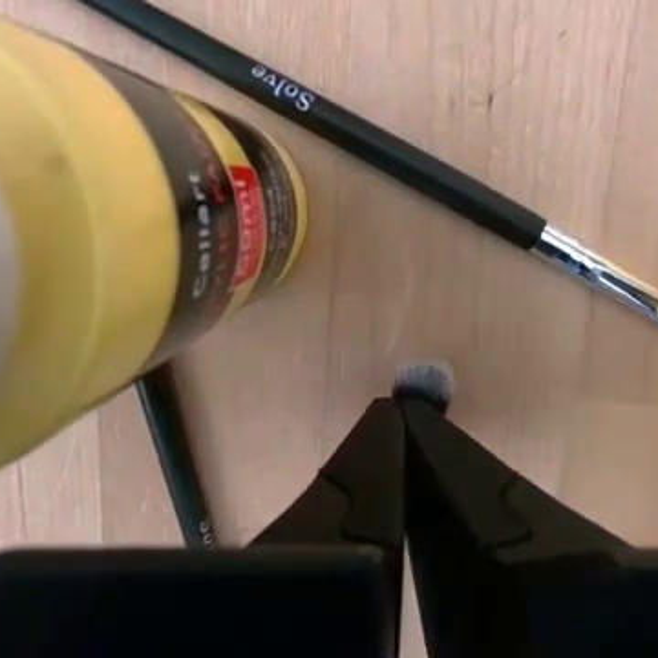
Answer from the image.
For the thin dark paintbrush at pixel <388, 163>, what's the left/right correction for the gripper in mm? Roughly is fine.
4mm to the left.
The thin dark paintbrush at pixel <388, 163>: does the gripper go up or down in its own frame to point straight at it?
Up.
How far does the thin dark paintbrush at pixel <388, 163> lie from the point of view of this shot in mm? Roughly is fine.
Approximately 101mm.
